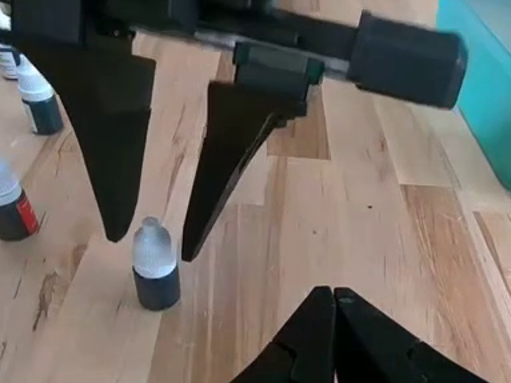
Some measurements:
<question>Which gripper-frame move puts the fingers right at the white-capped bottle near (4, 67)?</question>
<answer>Left: 21.6 cm / up: 5.7 cm / forward: 23.4 cm</answer>
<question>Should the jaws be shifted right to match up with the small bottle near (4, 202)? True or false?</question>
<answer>False</answer>
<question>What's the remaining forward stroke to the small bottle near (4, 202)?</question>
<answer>Approximately 9.3 cm</answer>
